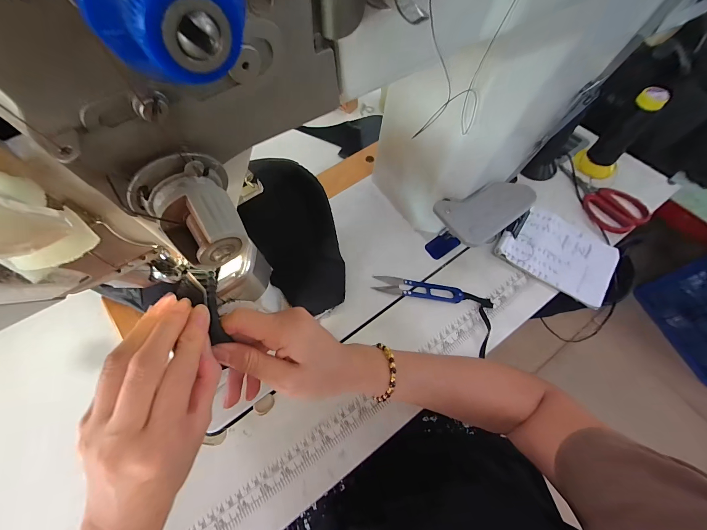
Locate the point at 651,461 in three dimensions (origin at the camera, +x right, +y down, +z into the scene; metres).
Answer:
(0.199, 0.131, 0.202)

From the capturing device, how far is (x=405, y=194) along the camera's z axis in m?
0.41

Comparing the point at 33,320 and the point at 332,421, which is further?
the point at 33,320

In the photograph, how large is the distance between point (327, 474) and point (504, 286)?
1.047ft

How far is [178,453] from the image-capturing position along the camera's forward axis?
16.9 cm

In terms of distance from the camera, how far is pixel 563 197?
48.9cm

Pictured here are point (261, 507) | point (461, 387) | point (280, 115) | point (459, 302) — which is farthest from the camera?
point (459, 302)

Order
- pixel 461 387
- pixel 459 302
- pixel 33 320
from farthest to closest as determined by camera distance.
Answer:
pixel 33 320, pixel 459 302, pixel 461 387

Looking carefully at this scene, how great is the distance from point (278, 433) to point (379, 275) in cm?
22.8

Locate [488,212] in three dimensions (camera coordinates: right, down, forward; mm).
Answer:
(153, -59, 342)

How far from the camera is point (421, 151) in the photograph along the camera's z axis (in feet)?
1.05

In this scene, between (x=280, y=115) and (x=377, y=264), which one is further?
(x=377, y=264)

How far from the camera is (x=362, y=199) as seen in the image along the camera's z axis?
452mm

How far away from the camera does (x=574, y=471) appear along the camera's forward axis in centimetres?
21.9

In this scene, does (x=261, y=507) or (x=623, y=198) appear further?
(x=623, y=198)

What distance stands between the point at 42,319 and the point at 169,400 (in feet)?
1.58

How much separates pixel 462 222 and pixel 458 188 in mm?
41

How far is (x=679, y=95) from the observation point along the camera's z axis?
0.42 metres

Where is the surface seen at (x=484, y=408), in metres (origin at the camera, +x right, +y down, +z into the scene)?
(0.122, 0.133, 0.281)

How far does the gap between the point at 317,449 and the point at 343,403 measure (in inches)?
2.14

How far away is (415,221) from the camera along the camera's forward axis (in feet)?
1.43

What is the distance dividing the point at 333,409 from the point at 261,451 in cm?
9.1

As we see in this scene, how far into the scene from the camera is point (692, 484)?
0.598 feet
